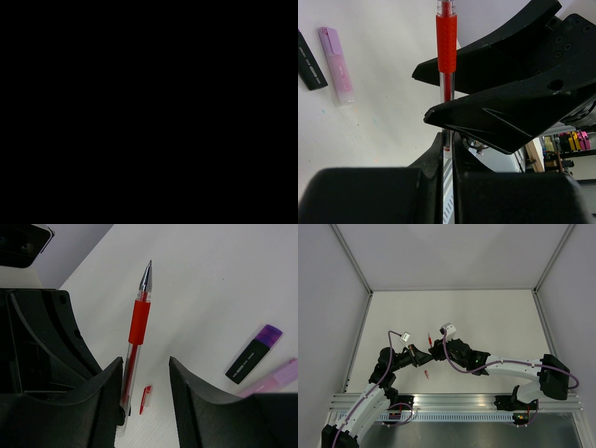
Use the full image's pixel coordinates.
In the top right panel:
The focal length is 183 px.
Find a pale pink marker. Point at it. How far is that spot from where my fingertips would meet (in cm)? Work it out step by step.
Where the fingertips would meet: pixel (447, 135), depth ≈ 14.9 cm
Pale pink marker: pixel (335, 66), depth ≈ 26.2 cm
Forward = object depth - fingertip depth = 26.2 - 14.9 = 11.3 cm
Right of the fingertips ≈ -16.3 cm
Down from the fingertips ≈ -8.6 cm
Distance = √(forward² + right² + down²) = √(11.3² + (-16.3)² + (-8.6)²) = 21.6 cm
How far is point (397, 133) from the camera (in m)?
0.343
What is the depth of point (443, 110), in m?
0.111
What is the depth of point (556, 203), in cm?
3.1
